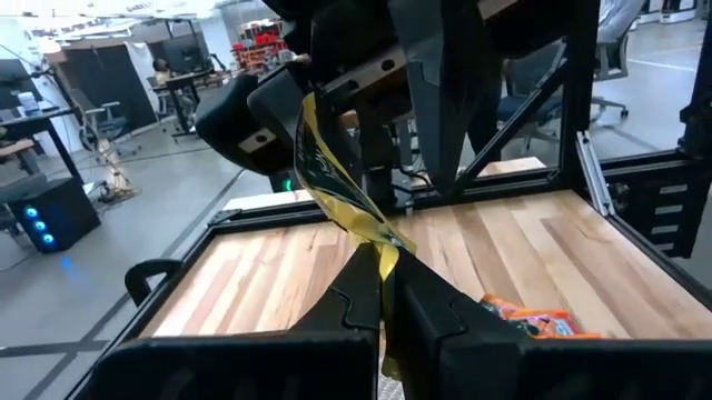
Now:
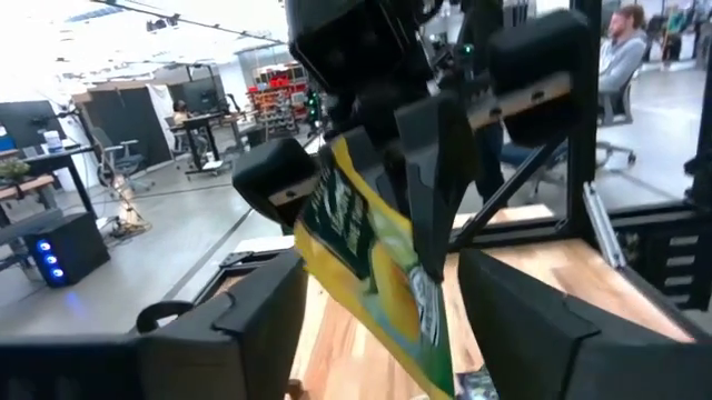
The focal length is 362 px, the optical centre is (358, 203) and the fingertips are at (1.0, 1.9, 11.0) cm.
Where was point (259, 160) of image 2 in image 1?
[219, 103]
